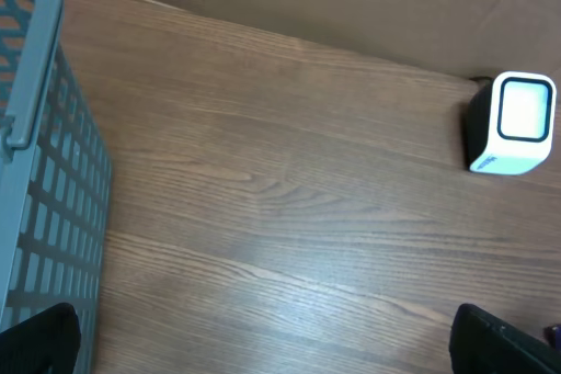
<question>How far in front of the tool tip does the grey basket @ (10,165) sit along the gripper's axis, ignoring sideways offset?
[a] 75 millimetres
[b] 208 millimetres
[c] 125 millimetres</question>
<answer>[c]</answer>
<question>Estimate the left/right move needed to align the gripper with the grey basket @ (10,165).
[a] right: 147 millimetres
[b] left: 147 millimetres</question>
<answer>[b]</answer>
